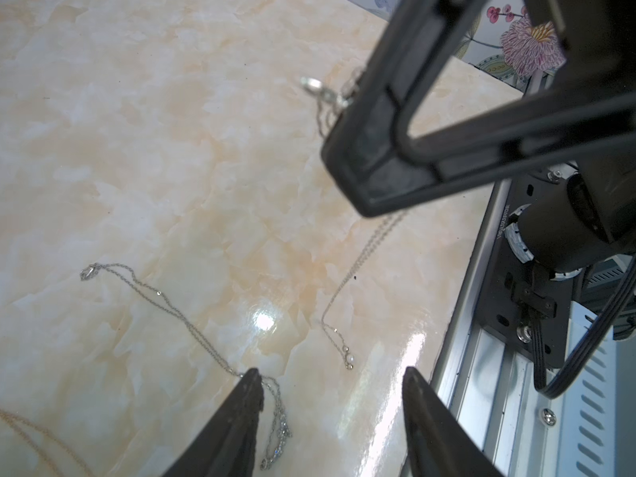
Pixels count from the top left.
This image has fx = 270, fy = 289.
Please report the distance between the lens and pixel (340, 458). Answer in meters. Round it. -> 0.17 meters
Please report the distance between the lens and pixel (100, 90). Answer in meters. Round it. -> 0.27 meters
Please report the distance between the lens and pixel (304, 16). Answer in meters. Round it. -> 0.37 meters
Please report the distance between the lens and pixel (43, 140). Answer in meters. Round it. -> 0.24 meters
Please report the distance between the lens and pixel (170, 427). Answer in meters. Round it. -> 0.17 meters
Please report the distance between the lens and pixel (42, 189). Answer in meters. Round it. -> 0.22 meters
